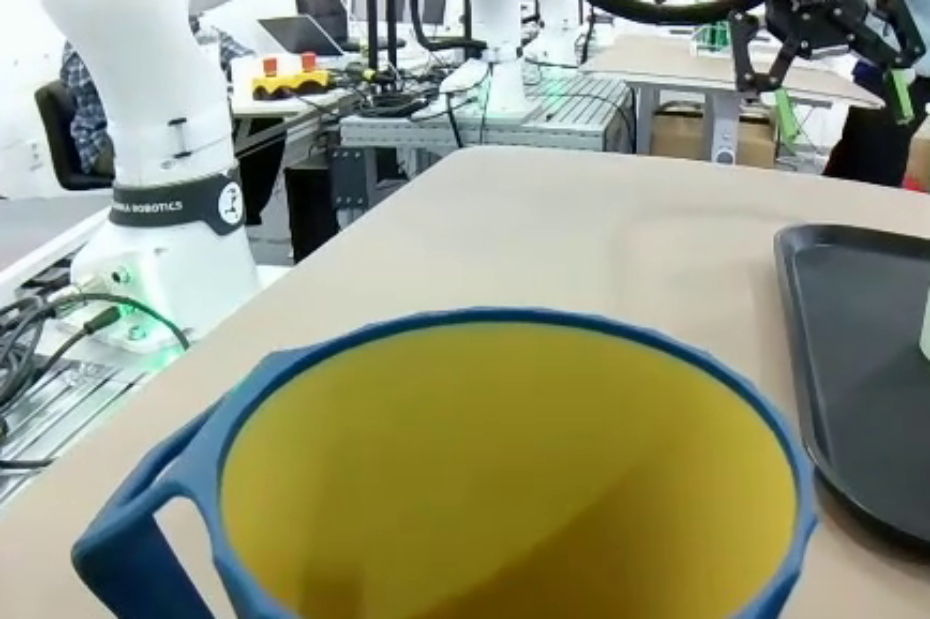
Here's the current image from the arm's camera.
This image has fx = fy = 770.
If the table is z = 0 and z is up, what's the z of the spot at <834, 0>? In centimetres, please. 17.8 cm
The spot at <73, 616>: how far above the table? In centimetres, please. 0.0 cm
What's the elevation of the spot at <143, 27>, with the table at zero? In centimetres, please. 15.8 cm
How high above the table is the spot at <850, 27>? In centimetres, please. 15.9 cm
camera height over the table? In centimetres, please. 17.2 cm
